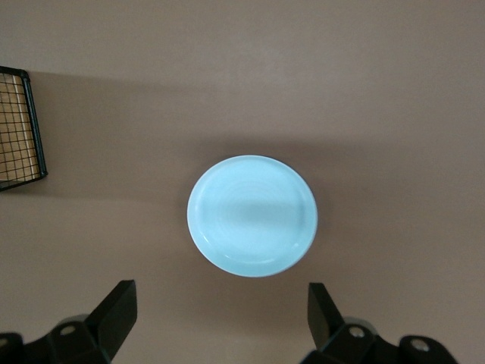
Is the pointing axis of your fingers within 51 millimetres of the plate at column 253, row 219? Yes.
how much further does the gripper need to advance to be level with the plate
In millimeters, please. Around 261 millimetres.
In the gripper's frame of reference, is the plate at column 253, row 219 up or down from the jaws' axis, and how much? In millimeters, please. 23 millimetres down.
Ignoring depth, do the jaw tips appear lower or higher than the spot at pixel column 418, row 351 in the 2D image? Higher.
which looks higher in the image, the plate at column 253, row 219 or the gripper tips The plate at column 253, row 219.
